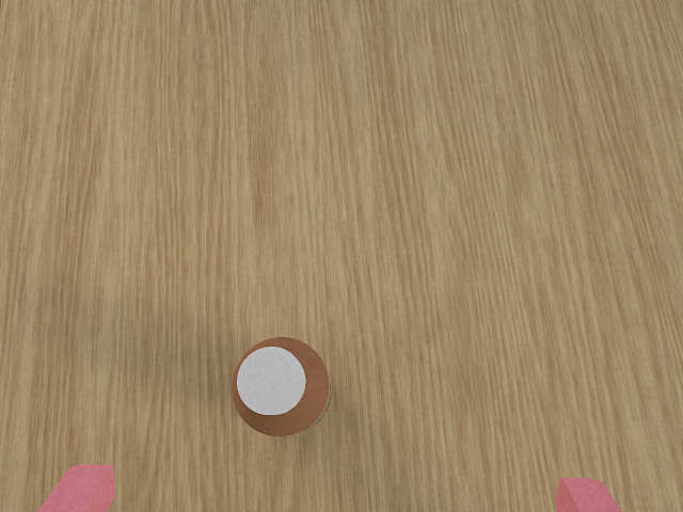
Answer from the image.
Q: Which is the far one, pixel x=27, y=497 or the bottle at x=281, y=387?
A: Pixel x=27, y=497.
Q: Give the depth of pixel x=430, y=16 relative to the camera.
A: Approx. 0.461 m.
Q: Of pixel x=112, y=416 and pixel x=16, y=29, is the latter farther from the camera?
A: Yep.
